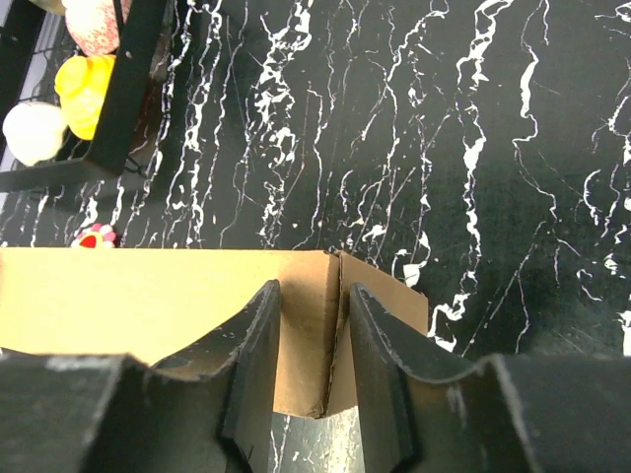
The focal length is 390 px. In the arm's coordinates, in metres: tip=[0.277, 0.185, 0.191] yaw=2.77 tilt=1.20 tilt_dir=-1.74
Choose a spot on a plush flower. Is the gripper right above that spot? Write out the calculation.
Plush flower: at (100, 236)
Spot straight below the gripper: (314, 291)
Error right in the picture ≈ -0.379 m
Error up in the picture ≈ 0.118 m
Picture right, in the arm's axes = (cos(yaw), sin(yaw)) = (cos(2.77), sin(2.77)) = (-0.932, 0.363)
Picture up, in the arm's axes = (-sin(yaw), cos(yaw)) = (-0.363, -0.932)
Move = error right × picture right + error up × picture up = -0.379 × (-0.932, 0.363) + 0.118 × (-0.363, -0.932) = (0.310, -0.248) m
New position = tip + move = (0.277, 0.185) + (0.310, -0.248) = (0.587, -0.063) m
Distance to move = √(0.310² + (-0.248)²) = 0.397 m
Lined up (within 0.02 m)? 0.397 ≥ 0.02, so no
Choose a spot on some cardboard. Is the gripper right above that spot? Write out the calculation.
Cardboard: at (141, 303)
Spot straight below the gripper: (314, 291)
Error right in the picture ≈ -0.092 m
Error up in the picture ≈ 0.001 m
Picture right, in the arm's axes = (cos(yaw), sin(yaw)) = (cos(2.77), sin(2.77)) = (-0.932, 0.363)
Picture up, in the arm's axes = (-sin(yaw), cos(yaw)) = (-0.363, -0.932)
Move = error right × picture right + error up × picture up = -0.092 × (-0.932, 0.363) + 0.001 × (-0.363, -0.932) = (0.085, -0.034) m
New position = tip + move = (0.277, 0.185) + (0.085, -0.034) = (0.362, 0.151) m
Distance to move = √(0.085² + (-0.034)²) = 0.092 m
Lined up (within 0.02 m)? 0.092 ≥ 0.02, so no
